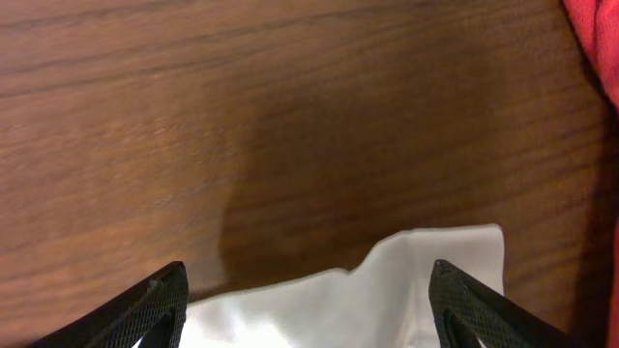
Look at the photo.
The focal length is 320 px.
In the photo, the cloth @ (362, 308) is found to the right of the gripper.
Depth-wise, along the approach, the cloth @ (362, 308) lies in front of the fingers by 8 mm.
